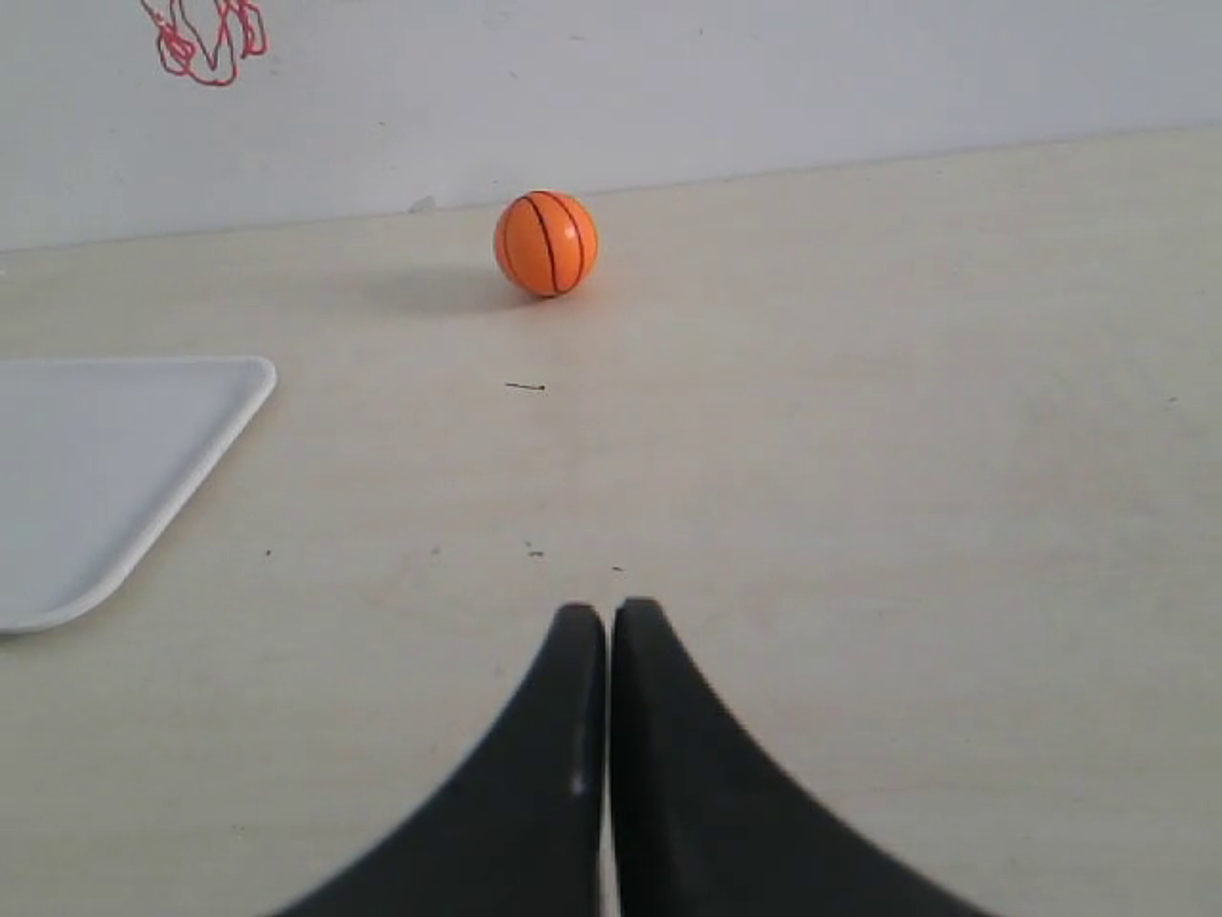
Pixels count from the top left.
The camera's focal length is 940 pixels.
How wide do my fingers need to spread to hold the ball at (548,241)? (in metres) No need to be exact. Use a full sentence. The ball at (548,241) is roughly 0.06 m across.
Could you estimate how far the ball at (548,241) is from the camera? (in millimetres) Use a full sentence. From where the picture was taken, the ball at (548,241) is about 511 mm away.
